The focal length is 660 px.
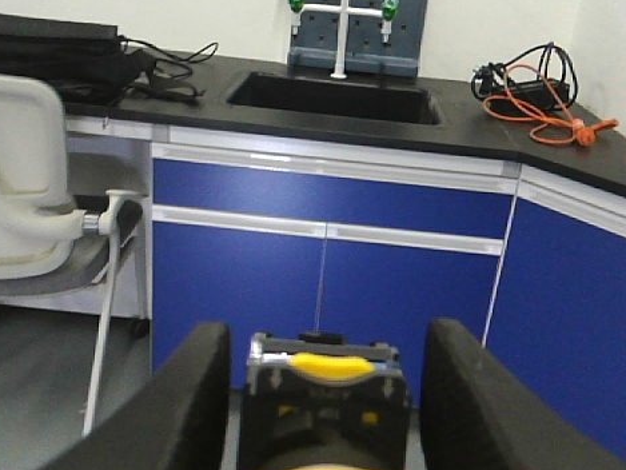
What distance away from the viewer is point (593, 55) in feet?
5.91

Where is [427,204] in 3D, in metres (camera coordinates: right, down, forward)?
(0.253, -0.066, 1.450)

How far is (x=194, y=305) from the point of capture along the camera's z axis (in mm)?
1600

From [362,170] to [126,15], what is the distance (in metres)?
1.11

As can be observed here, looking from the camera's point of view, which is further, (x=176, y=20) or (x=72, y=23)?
(x=176, y=20)

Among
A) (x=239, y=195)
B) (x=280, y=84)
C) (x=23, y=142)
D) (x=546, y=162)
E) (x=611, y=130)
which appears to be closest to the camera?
(x=23, y=142)

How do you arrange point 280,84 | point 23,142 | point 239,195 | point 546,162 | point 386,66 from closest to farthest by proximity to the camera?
point 23,142, point 546,162, point 239,195, point 280,84, point 386,66

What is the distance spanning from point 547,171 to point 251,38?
1.11 meters

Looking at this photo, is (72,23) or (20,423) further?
(20,423)

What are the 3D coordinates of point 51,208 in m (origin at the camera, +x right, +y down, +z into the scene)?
(-0.522, -0.053, 1.335)

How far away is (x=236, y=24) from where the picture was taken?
2.07m

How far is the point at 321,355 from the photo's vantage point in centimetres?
11.2

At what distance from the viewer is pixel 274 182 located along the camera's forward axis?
145.3cm

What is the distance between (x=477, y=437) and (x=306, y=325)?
1.52 m

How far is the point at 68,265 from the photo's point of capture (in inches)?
57.29

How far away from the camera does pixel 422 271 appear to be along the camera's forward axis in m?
1.52

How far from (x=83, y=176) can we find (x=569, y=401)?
46.19 inches

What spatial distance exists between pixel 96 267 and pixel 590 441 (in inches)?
60.06

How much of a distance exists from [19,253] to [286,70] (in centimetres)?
93.9

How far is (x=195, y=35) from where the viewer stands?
6.866 feet

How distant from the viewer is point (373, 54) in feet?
6.62

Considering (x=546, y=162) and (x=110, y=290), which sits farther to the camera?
(x=110, y=290)

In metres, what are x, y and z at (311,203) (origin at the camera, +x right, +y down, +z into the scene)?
(-0.003, -0.070, 1.467)
